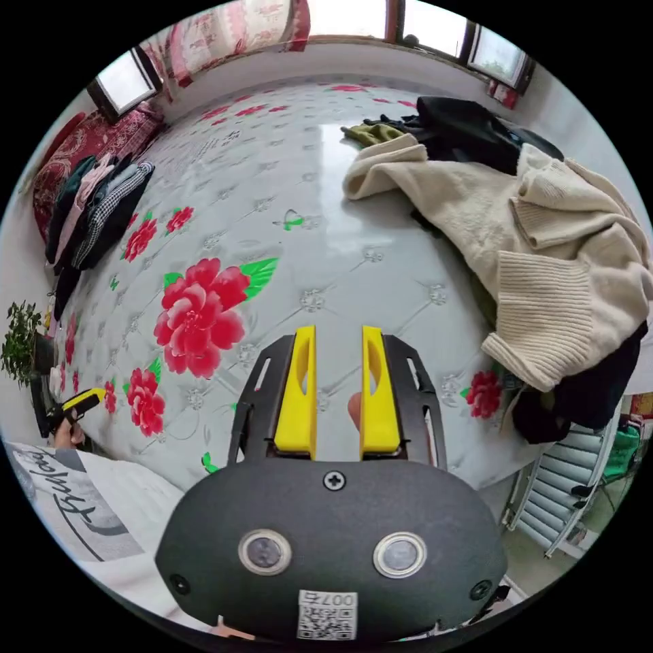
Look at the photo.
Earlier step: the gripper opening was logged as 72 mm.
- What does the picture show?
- A black and yellow gripper is held over a pale surface printed with red flowers, with clothes piled on both sides and windows at the back.
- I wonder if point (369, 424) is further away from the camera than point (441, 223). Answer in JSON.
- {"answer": false}
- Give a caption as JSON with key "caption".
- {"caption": "A gripper over a floral-patterned surface with piles of clothes"}
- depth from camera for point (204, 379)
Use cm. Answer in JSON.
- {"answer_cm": 23.6}
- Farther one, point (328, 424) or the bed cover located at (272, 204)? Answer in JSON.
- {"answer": "bed cover located at (272, 204)"}
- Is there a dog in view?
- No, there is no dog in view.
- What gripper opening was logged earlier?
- 72 mm
